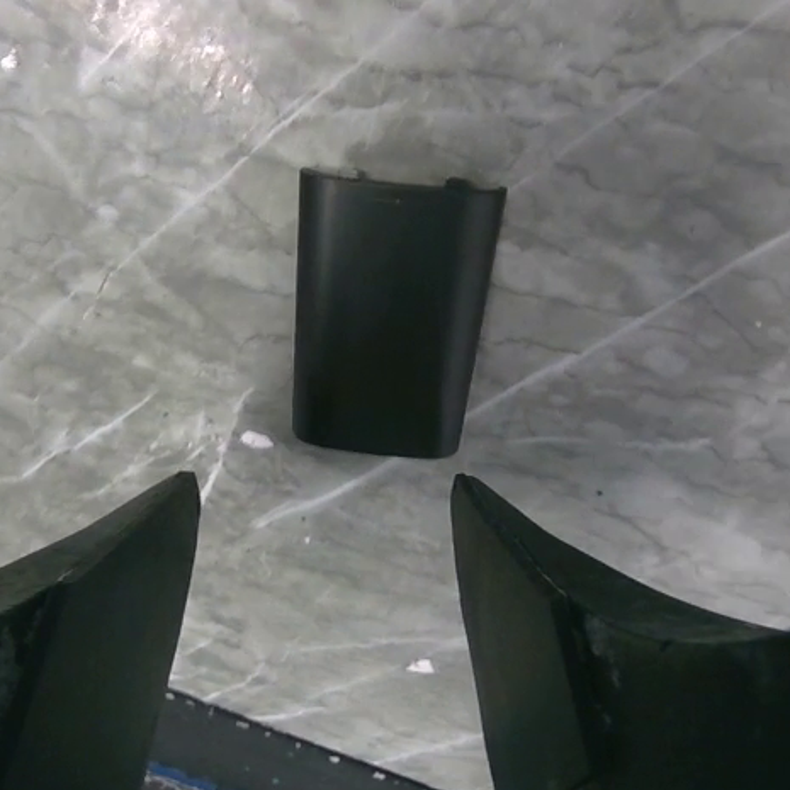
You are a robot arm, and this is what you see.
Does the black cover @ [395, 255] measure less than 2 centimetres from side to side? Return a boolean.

false

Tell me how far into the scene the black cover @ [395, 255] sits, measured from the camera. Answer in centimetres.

13.0 centimetres

